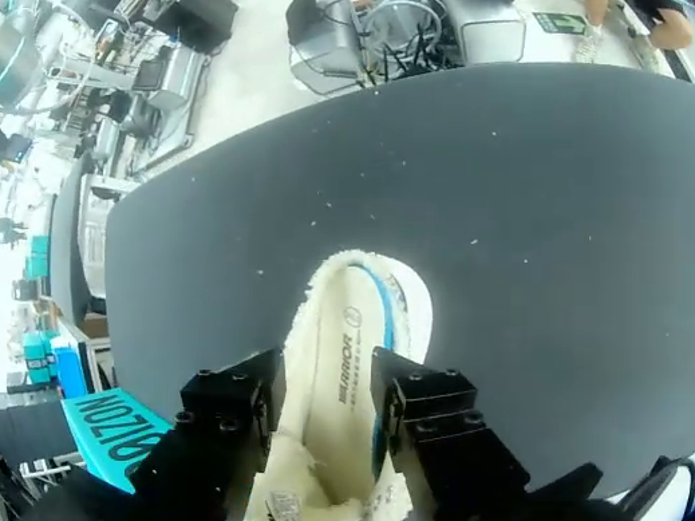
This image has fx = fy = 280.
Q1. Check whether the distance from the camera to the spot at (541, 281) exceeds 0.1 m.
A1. Yes

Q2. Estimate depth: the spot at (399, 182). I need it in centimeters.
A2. 21.6 cm, roughly.

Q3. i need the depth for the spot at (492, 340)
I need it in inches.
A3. Roughly 6.9 in.

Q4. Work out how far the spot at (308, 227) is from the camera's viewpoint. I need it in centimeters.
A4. About 25.0 cm from the camera.

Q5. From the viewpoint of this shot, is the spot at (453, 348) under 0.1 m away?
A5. No

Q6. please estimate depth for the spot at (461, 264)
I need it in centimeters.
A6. 19.1 cm from the camera.

